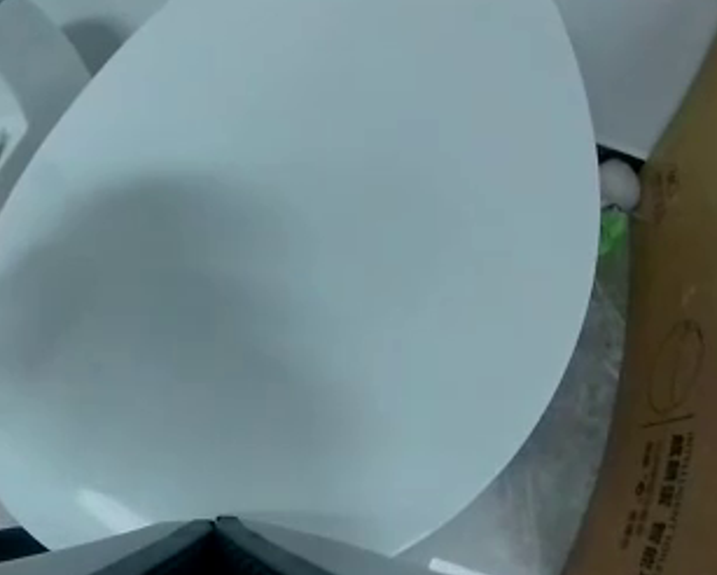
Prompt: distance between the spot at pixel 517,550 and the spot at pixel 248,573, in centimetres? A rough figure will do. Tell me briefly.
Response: Roughly 63 cm.

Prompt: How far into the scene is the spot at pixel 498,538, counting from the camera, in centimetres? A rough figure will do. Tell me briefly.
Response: Roughly 51 cm.

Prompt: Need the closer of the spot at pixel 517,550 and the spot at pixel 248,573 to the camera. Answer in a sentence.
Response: The spot at pixel 248,573 is closest.

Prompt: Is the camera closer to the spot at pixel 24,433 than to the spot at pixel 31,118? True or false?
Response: true

